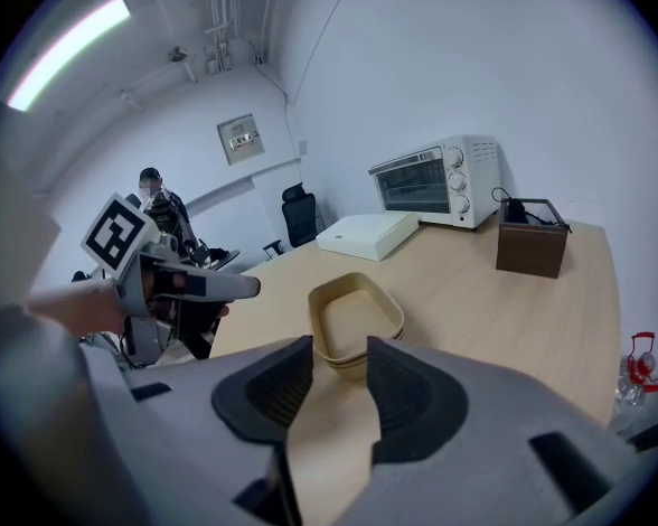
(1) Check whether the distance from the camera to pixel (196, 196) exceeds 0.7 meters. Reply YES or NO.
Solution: YES.
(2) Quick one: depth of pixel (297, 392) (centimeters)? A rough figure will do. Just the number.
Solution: 9
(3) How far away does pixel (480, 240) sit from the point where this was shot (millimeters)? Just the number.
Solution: 352
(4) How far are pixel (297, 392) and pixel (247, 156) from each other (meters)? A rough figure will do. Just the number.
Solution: 2.45
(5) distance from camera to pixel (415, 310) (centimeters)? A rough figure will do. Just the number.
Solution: 26
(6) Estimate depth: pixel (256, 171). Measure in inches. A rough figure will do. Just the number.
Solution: 75
